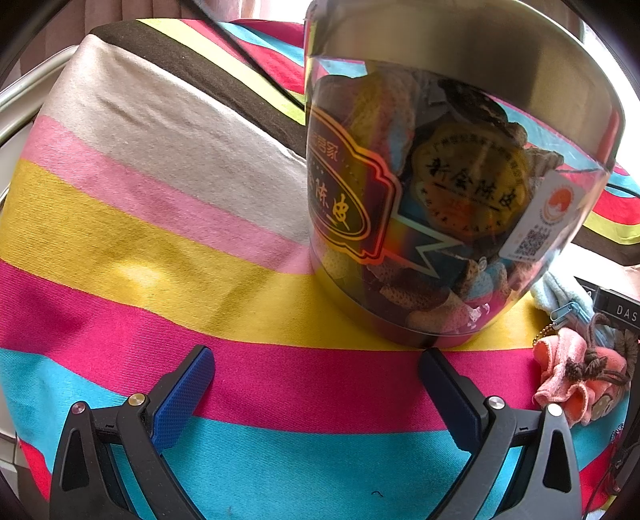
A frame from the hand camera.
The camera's distance to pixel column 151, row 258 comes out to 106 mm.
Pixel column 253, row 307 lies at roughly 118 mm from the camera.
The vector from pixel column 253, row 307 to pixel column 310, row 285 has a length of 32 mm.
How much farther pixel column 299, row 181 is than pixel column 205, row 246 from the camera: 36 mm.
The camera is separated from pixel column 433, row 371 by 90 mm.
